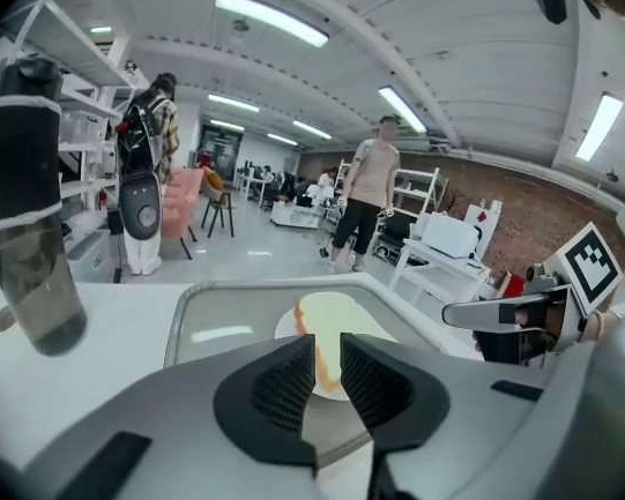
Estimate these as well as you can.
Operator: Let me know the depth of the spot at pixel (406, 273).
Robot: About 1.16 metres from the camera.
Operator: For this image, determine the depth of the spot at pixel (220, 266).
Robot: I'd say 1.61 metres.
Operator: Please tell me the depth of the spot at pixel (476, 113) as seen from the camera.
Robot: The camera is 1.43 metres from the spot at pixel (476, 113).
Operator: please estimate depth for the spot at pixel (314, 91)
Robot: About 2.58 metres from the camera.
